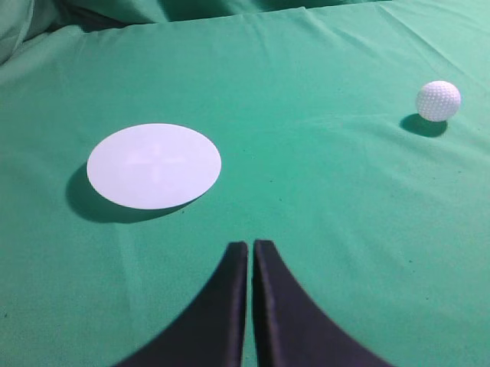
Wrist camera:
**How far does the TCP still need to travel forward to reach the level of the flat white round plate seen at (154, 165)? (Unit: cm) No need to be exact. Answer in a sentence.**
Only counting the approach direction, the flat white round plate seen at (154, 165) is forward of the fingertip plane by 22 cm.

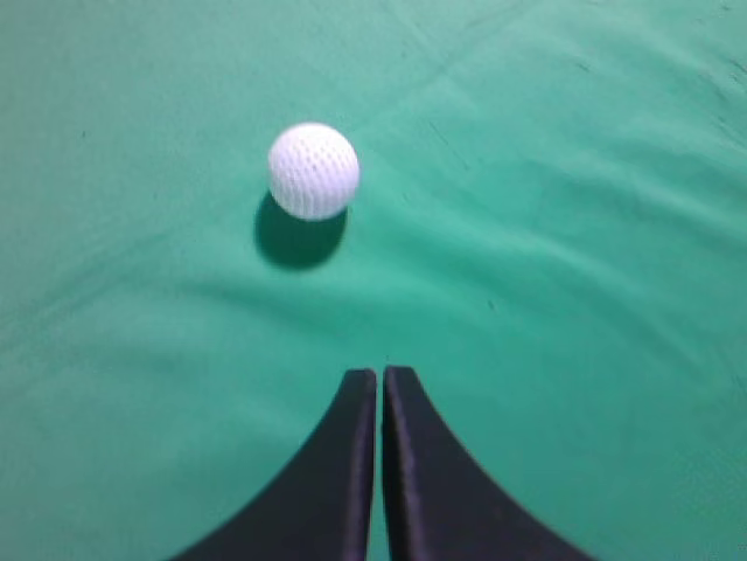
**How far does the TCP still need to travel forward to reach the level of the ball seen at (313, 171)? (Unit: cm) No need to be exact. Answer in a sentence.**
Only counting the approach direction, the ball seen at (313, 171) is forward of the fingertip plane by 12 cm.

